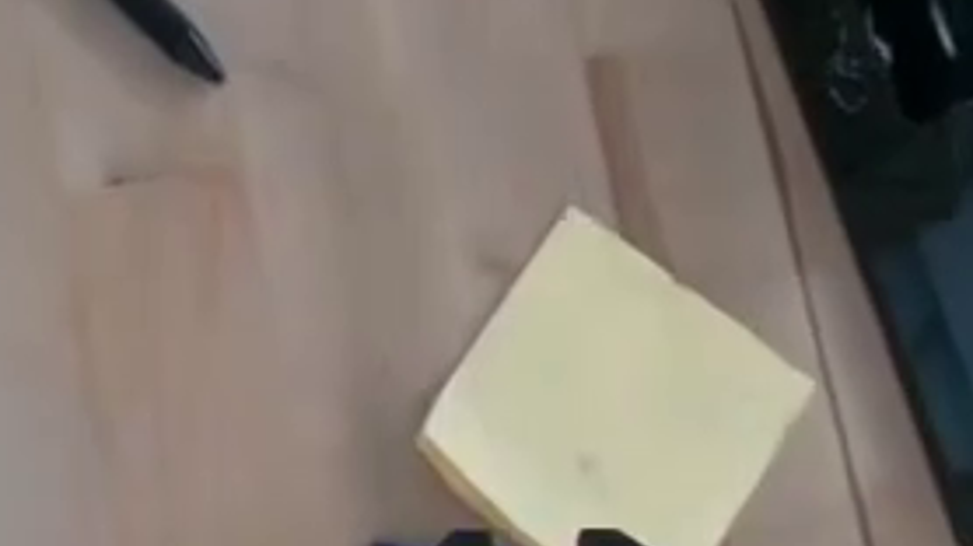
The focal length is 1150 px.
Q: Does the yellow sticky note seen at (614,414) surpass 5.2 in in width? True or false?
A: False
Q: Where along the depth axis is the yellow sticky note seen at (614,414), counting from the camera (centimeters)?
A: 28 cm
